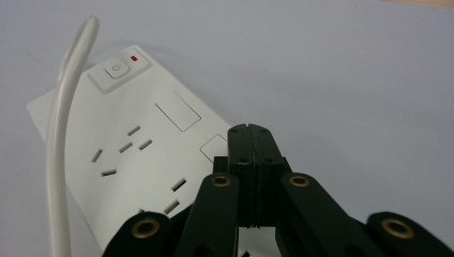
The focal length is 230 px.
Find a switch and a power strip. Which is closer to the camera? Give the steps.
Switch: at (117, 67), depth: about 16.0 cm
Power strip: at (147, 134), depth: about 13.1 cm
Compare the depths: 13.1 < 16.0
Answer: power strip
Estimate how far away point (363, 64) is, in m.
0.18
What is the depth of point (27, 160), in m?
0.15
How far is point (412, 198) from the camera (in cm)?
12.8
